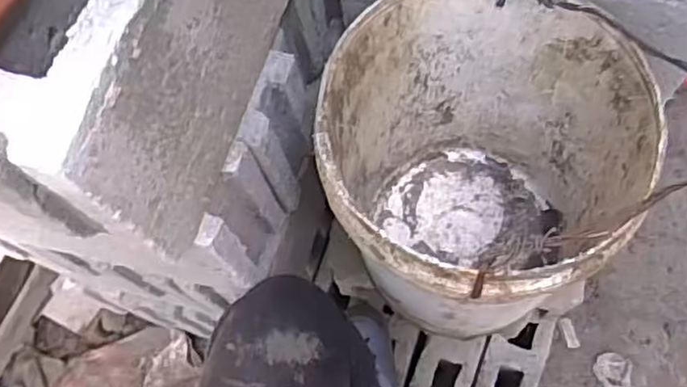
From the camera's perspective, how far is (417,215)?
88.7 centimetres

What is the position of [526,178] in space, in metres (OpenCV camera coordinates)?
(0.256, -0.021, 0.877)

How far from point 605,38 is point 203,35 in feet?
1.188

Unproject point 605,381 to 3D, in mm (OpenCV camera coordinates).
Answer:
(560, 403, 1324)

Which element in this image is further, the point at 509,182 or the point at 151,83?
the point at 509,182

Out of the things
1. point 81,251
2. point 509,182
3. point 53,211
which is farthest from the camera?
point 509,182

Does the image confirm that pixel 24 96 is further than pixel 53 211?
No

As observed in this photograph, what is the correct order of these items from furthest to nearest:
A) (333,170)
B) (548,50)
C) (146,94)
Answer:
1. (548,50)
2. (333,170)
3. (146,94)

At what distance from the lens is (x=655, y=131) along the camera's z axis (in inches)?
20.89

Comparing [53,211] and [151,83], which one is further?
[53,211]

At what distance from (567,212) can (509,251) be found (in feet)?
1.132

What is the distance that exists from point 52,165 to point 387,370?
72.7 cm

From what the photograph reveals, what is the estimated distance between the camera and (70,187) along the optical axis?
1.226 feet

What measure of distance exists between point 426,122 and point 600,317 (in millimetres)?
816

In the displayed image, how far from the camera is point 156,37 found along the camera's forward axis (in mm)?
409

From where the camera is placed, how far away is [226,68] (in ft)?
1.682

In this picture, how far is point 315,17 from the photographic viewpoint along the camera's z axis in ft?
2.285

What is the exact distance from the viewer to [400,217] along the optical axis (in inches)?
34.92

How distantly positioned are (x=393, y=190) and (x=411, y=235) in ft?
0.236

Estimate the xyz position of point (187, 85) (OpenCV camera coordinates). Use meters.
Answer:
(-0.105, -0.075, 0.462)

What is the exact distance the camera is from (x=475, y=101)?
78.6 centimetres

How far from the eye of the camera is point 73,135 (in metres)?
0.358
